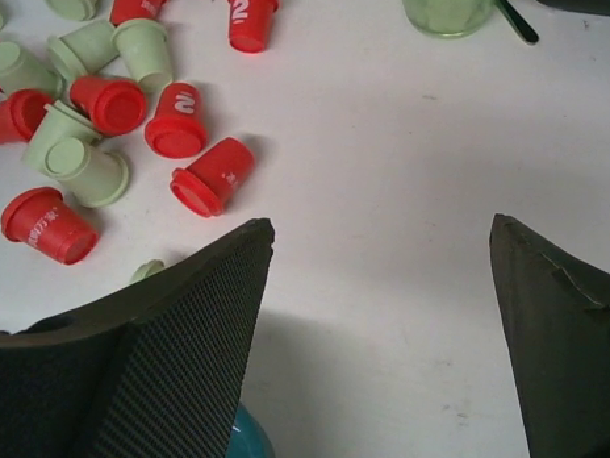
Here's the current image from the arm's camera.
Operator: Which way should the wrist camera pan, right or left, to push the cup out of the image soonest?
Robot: right
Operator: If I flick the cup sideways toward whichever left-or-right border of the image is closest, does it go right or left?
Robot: left
